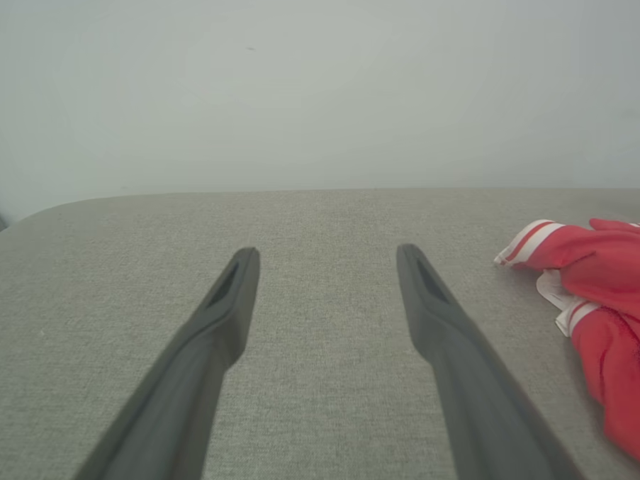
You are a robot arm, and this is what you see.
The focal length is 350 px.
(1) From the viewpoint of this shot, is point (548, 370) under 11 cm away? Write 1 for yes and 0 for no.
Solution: 0
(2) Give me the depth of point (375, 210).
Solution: It's about 39.3 cm away.
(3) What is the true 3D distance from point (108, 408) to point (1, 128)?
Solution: 67.0 cm or so.
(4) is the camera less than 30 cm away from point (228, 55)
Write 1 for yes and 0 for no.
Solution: 0
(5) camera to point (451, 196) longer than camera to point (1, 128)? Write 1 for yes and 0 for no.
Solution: 0
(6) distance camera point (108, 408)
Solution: Its depth is about 20.6 cm.
